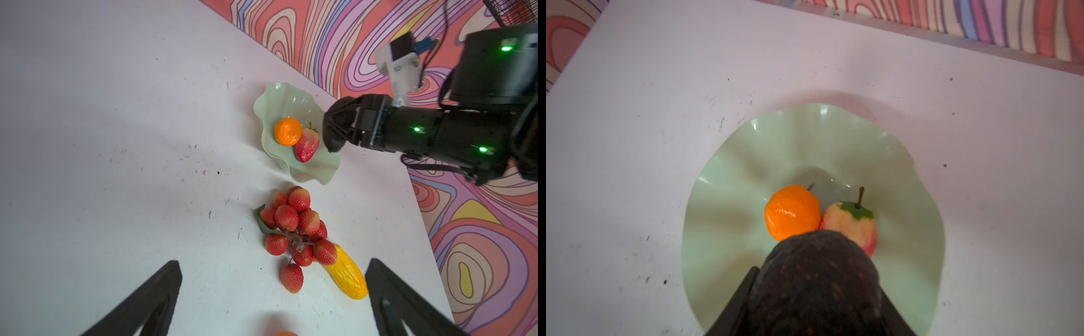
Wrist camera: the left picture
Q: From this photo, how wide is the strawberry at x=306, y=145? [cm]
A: about 5.0 cm
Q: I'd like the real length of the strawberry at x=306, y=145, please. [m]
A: about 0.072 m
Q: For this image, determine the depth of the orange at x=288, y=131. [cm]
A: about 39.8 cm
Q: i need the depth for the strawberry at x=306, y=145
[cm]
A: about 41.8 cm
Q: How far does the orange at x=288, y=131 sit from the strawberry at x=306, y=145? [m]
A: about 0.053 m
